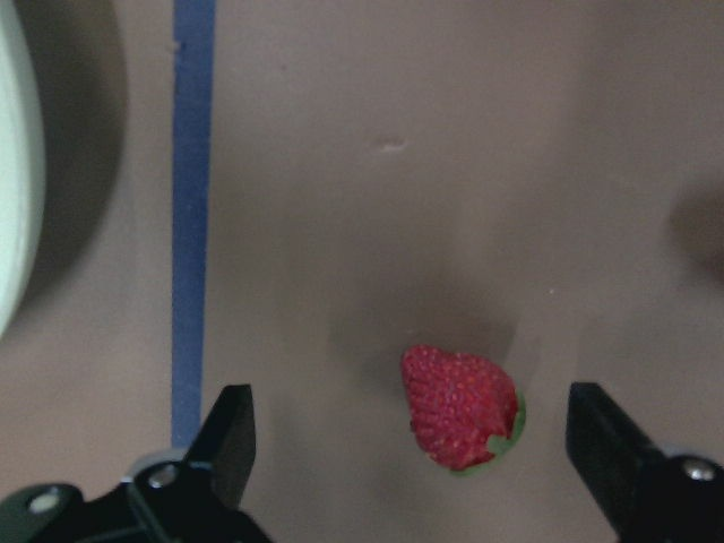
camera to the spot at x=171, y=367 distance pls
That's 166 mm.
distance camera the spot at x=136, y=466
It's 178 mm away.
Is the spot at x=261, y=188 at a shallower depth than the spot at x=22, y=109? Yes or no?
no
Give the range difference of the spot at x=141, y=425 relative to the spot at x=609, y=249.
By about 37 mm.
